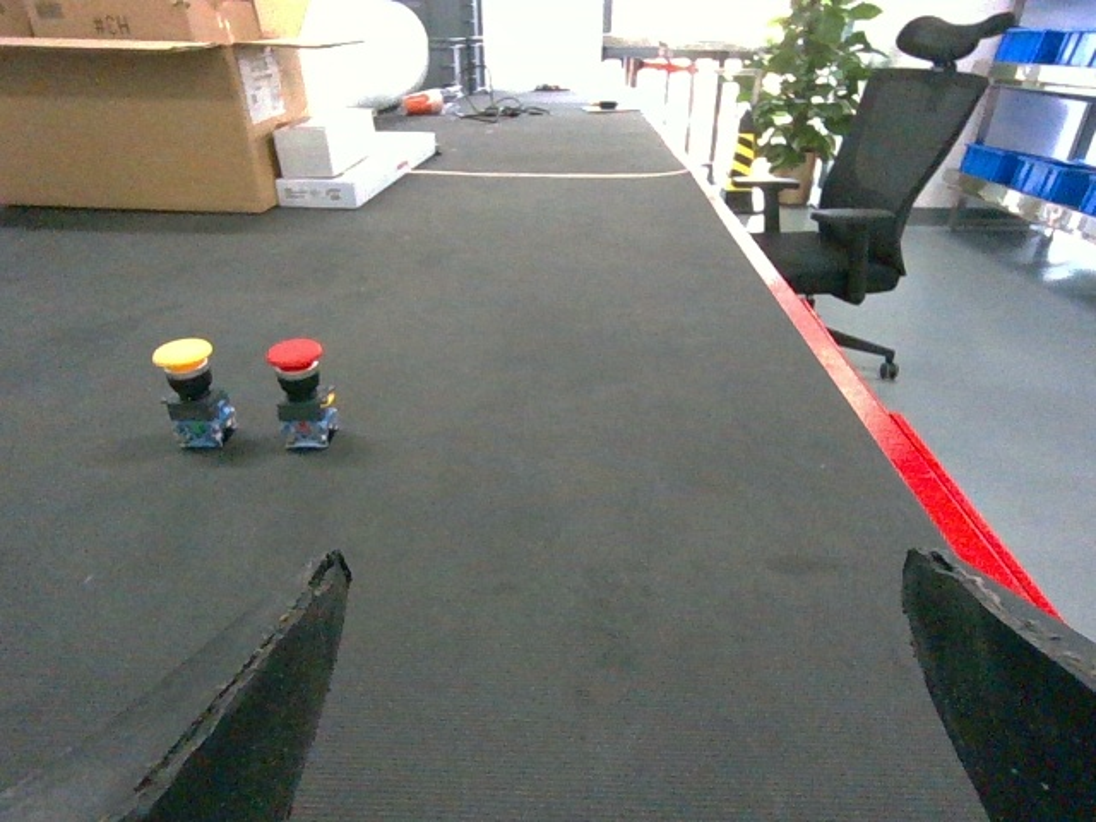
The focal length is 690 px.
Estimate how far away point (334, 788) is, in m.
0.29
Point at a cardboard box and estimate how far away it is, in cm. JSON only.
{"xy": [317, 146], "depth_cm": 110.5}
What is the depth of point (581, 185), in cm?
129.7
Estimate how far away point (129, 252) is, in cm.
93.7
